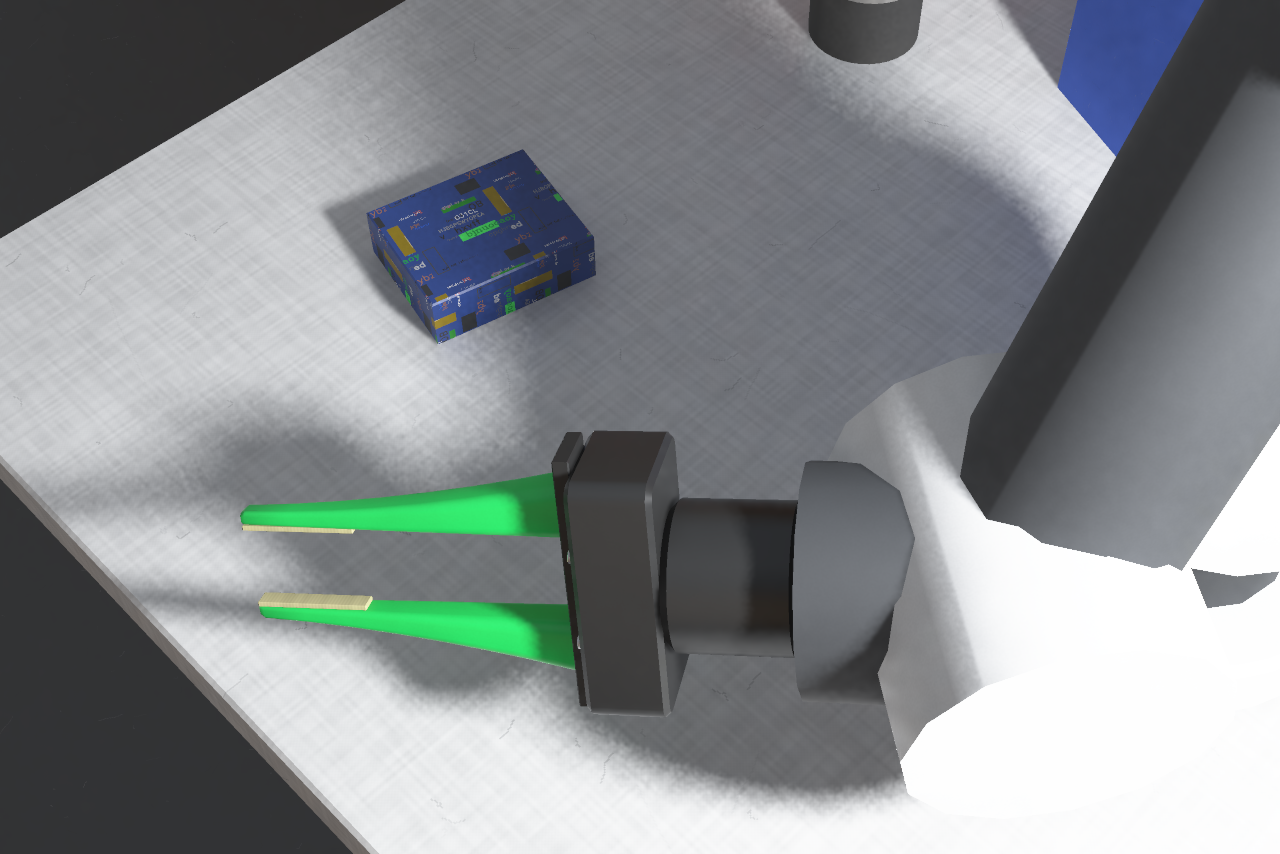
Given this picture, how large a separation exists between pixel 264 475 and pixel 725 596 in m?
0.276

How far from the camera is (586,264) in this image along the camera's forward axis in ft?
2.679

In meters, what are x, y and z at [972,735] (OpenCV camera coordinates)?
(0.101, 0.094, 0.521)

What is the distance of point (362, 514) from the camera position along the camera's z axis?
1.964 feet

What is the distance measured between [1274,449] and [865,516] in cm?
13.5

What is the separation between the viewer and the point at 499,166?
83.5cm

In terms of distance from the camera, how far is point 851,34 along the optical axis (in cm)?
90.6

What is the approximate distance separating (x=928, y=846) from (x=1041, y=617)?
0.579 feet

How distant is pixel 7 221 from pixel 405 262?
125.6 centimetres

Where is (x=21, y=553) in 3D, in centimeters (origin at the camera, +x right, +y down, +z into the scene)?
(-58.4, 11.9, 162.1)

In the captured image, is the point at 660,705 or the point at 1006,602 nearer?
the point at 1006,602

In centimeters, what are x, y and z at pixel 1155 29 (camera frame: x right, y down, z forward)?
(24.2, -18.7, 80.6)

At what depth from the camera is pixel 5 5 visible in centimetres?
212.7

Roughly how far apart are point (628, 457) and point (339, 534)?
0.208 m

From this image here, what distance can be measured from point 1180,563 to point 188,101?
5.556ft

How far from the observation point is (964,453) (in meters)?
0.541

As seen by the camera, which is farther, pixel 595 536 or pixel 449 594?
pixel 449 594

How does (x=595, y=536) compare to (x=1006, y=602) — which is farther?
(x=595, y=536)

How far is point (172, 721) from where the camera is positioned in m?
1.509

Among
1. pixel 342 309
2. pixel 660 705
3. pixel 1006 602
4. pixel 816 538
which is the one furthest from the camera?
pixel 342 309

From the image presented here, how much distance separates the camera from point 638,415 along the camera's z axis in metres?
0.774

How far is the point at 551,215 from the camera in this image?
81.3 centimetres

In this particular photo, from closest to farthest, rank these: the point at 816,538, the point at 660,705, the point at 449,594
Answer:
the point at 816,538
the point at 660,705
the point at 449,594
